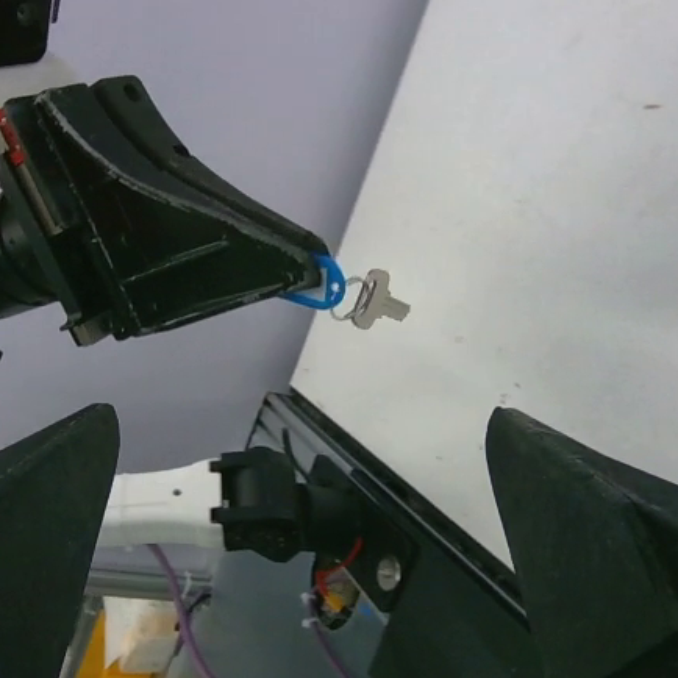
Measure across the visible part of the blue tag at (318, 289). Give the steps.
Actual span ≈ 2.1 cm
Edges: (306, 307), (338, 264)
Span in pixels = √((338 − 306)² + (307 − 264)²) = 54 px
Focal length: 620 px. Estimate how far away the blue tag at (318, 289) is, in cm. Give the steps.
Distance = focal length × actual span / span in pixels = 620 × 2.1 / 54 = 24.1 cm
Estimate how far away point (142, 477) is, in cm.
54.4
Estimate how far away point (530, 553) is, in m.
0.12
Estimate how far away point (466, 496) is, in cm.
49.1
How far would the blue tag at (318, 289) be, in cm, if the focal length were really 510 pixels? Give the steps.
Distance = focal length × actual span / span in pixels = 510 × 2.1 / 54 = 19.8 cm
